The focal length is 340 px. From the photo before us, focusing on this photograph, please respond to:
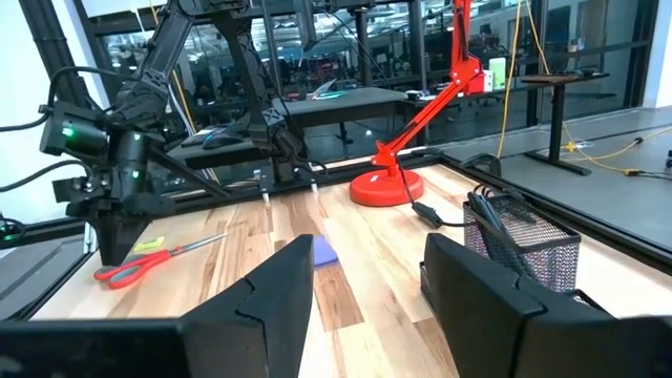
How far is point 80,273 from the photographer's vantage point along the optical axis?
0.525m

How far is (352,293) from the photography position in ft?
1.317

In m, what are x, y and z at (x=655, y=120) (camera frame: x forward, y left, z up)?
(3.980, -3.701, 0.824)

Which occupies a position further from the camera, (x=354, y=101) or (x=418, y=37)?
(x=418, y=37)

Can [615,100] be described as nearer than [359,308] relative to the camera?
No

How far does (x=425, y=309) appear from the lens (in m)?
0.361

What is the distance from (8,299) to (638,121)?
5442 millimetres

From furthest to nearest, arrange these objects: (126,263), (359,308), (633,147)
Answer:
1. (633,147)
2. (126,263)
3. (359,308)

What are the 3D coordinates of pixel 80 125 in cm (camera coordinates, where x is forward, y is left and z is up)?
(45.2, 35.3, 8.7)

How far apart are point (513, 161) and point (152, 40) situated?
3425 millimetres

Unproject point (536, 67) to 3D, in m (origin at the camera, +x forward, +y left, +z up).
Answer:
(3.589, -2.058, 1.301)

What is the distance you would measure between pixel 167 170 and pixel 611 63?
5.802m

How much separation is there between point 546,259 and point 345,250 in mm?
276

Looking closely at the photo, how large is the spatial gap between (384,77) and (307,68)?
82.0cm

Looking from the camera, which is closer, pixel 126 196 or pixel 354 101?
pixel 126 196

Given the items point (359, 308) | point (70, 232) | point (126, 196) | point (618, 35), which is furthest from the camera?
point (618, 35)

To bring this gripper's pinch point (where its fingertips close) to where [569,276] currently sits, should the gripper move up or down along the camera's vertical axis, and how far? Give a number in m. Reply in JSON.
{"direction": "down", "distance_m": 0.054}

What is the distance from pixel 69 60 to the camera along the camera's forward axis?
599 millimetres

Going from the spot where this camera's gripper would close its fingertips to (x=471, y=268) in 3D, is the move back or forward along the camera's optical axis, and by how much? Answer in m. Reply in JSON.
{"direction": "back", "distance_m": 0.030}

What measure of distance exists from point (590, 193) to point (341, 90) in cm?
214.4

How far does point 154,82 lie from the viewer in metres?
0.517

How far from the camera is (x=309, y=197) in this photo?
2.348 ft

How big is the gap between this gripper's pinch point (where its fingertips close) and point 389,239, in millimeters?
408

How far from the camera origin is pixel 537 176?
9.452 ft

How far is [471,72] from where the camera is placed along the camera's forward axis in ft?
2.028

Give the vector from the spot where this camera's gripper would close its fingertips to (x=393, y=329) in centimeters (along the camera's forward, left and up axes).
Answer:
(23.0, -4.0, -12.1)

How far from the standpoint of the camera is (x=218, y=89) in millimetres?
3427
